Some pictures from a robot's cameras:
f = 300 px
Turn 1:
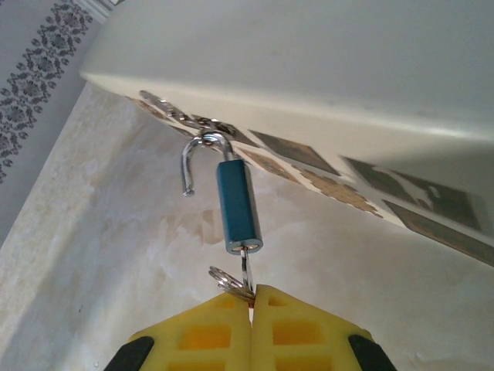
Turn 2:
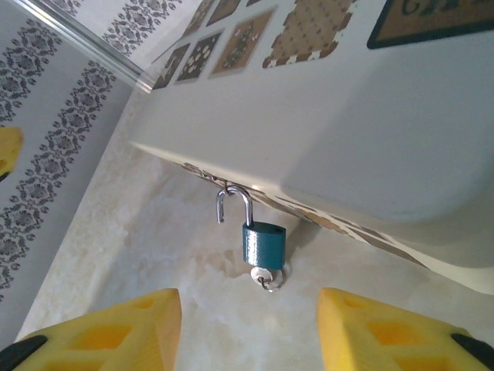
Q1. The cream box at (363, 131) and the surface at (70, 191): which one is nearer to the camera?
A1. The cream box at (363, 131)

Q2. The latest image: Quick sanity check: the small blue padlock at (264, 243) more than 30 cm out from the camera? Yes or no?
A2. No

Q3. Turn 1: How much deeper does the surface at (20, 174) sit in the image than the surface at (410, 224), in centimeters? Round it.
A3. 48 cm

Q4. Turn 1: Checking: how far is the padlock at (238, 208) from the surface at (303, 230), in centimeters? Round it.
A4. 6 cm

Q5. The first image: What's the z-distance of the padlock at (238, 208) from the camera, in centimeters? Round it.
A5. 9 cm

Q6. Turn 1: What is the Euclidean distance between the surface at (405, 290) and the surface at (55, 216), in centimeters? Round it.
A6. 40 cm

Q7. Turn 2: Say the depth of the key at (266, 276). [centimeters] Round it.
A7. 19 cm

